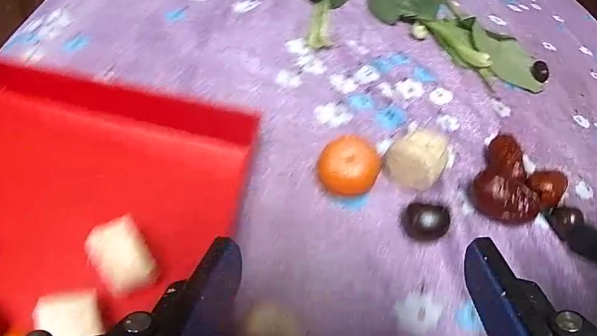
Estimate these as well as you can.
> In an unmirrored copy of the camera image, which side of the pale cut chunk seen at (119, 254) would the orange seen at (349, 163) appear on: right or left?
right
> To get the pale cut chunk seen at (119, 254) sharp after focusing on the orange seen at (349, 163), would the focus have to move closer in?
yes
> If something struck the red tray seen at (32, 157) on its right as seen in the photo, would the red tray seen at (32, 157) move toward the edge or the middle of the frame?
the edge
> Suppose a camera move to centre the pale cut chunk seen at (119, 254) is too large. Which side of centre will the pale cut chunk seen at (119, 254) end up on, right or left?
right
